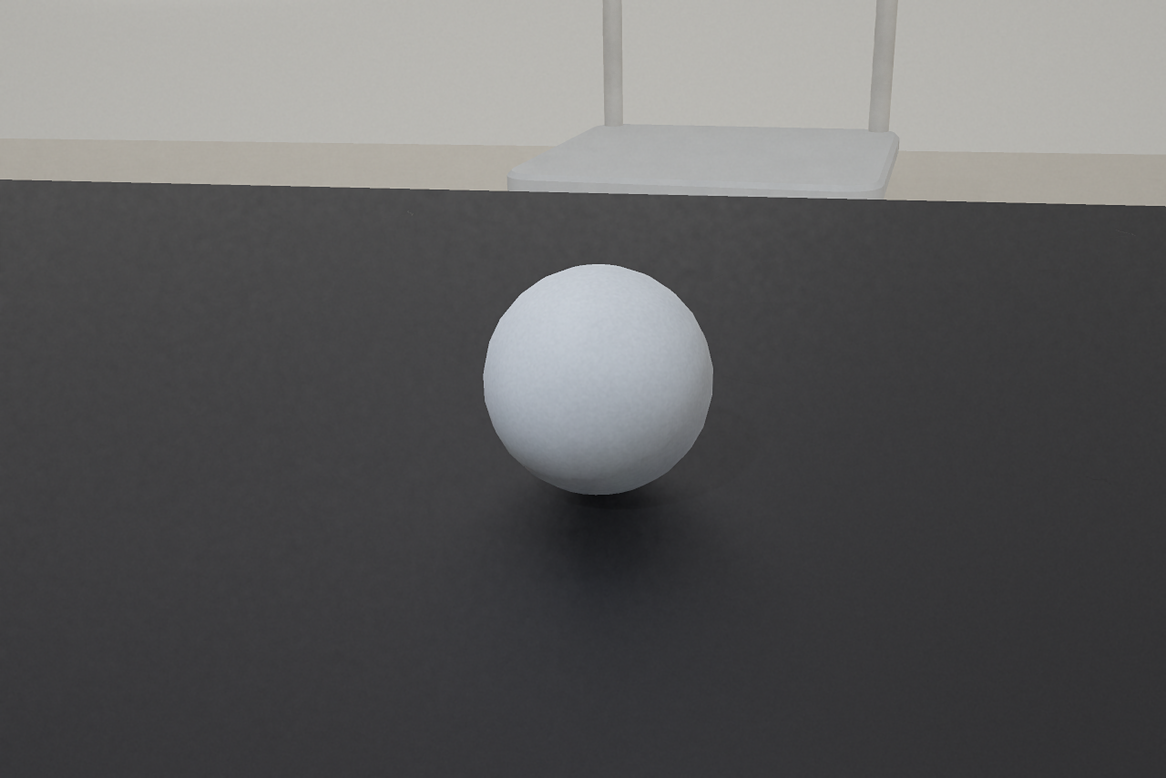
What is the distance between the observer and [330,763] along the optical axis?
0.485 feet

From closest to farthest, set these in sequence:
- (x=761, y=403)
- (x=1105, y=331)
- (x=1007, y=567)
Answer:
(x=1007, y=567) < (x=761, y=403) < (x=1105, y=331)

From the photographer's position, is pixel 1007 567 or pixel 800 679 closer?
pixel 800 679

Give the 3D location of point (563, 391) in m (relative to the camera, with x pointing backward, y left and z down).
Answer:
(-0.195, 0.003, 0.000)

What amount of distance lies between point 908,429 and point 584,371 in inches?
3.38

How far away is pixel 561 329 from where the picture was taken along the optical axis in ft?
0.65

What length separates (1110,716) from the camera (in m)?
0.15

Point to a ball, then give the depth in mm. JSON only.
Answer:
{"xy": [598, 379], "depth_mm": 194}

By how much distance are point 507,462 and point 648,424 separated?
0.04m

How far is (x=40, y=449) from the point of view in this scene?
245mm

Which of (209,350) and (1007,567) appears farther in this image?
(209,350)

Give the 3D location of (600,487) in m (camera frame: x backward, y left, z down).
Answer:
(-0.207, -0.003, 0.018)

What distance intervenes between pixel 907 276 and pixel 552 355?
19.3 centimetres

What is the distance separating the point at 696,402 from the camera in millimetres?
204

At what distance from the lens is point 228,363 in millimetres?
293

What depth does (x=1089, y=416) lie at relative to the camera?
24.8 cm

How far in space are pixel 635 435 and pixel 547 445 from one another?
0.050 ft

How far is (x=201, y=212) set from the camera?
467mm
